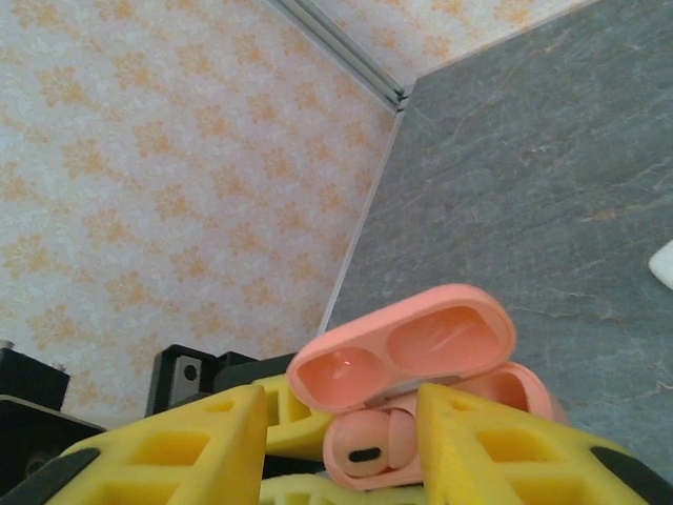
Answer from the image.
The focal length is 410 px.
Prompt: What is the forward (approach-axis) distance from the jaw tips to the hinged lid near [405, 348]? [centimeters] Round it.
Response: 1

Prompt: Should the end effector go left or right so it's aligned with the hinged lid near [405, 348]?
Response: right

